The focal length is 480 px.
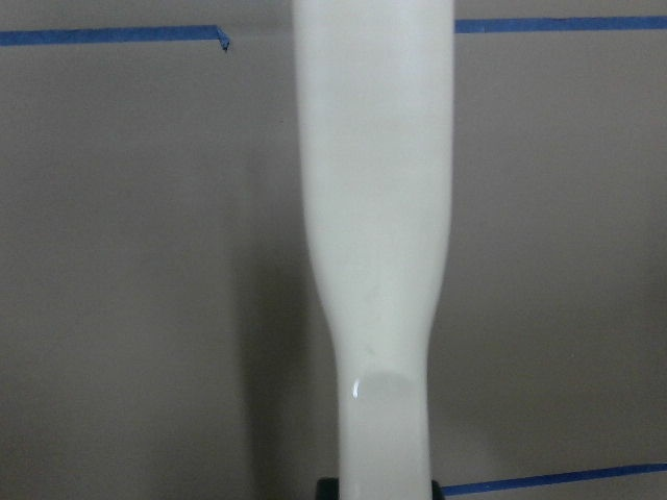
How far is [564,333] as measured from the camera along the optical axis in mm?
426

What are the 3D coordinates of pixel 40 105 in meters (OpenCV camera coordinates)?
(-0.217, -0.105, 0.353)

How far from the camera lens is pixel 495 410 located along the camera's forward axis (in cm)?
43.3

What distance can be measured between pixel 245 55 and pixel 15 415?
1.124 feet

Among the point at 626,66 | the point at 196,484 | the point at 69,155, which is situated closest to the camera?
the point at 69,155

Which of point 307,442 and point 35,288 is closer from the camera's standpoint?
point 35,288

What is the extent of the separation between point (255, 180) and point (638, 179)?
1.050 ft

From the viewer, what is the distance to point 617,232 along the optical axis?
1.357ft

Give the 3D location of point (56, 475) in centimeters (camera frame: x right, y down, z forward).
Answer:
(-23.4, 19.2, 40.4)

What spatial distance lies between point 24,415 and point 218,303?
183mm

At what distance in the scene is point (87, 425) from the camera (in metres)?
0.400

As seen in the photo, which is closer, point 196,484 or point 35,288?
point 35,288

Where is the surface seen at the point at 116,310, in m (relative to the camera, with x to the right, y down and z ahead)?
(-0.175, 0.050, 0.386)

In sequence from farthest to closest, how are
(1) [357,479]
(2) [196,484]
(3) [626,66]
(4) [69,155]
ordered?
1. (2) [196,484]
2. (3) [626,66]
3. (4) [69,155]
4. (1) [357,479]

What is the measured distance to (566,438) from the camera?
444 mm

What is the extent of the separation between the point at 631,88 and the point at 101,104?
417mm

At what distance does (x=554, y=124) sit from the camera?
391 millimetres

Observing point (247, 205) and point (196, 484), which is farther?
point (196, 484)

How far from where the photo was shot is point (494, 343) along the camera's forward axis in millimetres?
421

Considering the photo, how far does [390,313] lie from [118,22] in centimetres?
32.9

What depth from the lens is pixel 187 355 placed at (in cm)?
39.8

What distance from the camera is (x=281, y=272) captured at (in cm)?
39.3

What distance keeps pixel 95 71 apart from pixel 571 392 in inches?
18.76
